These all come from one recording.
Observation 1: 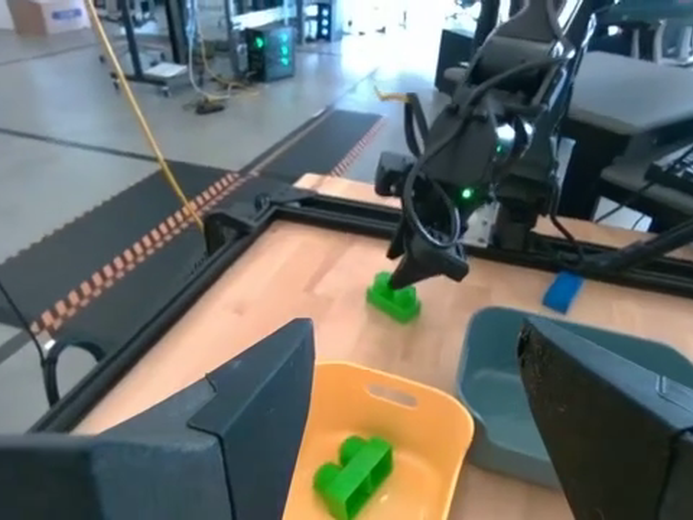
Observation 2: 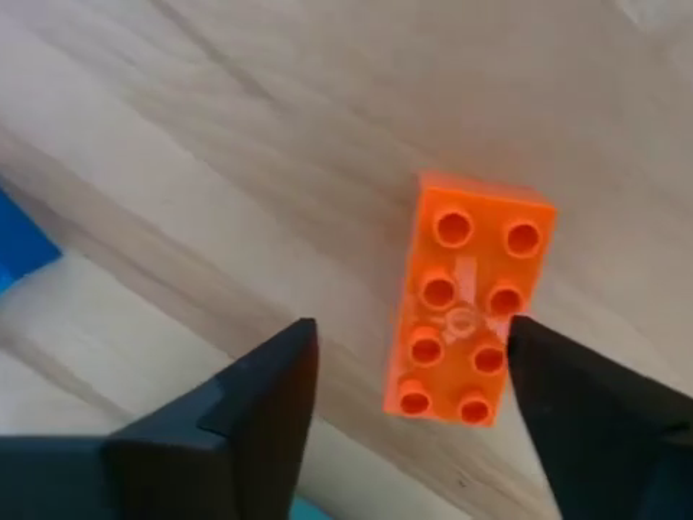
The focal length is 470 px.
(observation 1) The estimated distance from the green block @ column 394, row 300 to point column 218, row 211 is 0.30 metres.
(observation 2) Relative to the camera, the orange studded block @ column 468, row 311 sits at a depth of 0.12 metres.
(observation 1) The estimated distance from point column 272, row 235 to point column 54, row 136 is 3.36 metres.
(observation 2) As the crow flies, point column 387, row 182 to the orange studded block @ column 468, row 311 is 0.04 metres.
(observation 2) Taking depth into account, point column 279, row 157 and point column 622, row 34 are 0.10 metres apart.
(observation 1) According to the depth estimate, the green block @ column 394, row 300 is 0.56 metres from the camera.
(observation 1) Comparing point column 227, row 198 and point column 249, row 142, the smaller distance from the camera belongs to point column 227, row 198.
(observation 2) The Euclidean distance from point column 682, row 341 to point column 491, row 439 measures 0.07 metres.
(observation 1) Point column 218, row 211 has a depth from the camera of 0.70 metres.
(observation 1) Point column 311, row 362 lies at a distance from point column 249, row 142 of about 3.45 metres.
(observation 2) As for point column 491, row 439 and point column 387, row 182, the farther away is point column 491, row 439.
